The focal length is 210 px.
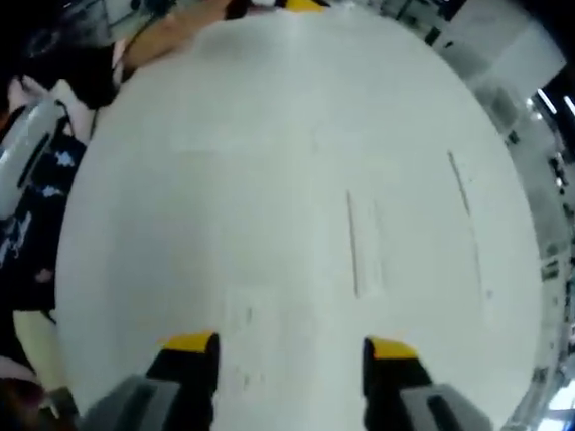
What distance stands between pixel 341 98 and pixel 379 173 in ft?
0.420

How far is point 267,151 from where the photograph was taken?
0.204 m

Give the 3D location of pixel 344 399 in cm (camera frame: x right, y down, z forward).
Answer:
(5.4, 16.6, 13.3)

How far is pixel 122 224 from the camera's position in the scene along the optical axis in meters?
0.154

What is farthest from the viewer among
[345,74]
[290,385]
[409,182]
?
[345,74]

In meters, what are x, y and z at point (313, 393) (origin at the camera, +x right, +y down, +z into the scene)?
(0.023, 0.151, 0.133)

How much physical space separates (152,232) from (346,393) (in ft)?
0.749

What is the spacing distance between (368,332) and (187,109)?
30.6 centimetres

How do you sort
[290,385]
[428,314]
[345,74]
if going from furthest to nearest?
1. [345,74]
2. [428,314]
3. [290,385]

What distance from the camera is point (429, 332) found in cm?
17.0

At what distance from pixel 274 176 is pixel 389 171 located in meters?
0.138

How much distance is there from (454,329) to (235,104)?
1.282 feet

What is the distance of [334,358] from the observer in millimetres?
148

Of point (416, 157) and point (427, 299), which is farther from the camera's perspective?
point (416, 157)

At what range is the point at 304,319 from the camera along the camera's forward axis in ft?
0.513

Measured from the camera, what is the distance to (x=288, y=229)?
0.180 m

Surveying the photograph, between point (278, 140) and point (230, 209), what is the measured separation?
9.0cm

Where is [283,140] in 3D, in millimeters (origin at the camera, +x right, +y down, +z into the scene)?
(-4, -79, 212)

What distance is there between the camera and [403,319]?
0.170 meters

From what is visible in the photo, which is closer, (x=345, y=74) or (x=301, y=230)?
(x=301, y=230)

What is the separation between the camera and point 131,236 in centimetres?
15.2

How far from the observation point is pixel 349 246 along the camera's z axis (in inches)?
7.30

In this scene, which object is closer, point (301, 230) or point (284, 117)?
point (301, 230)
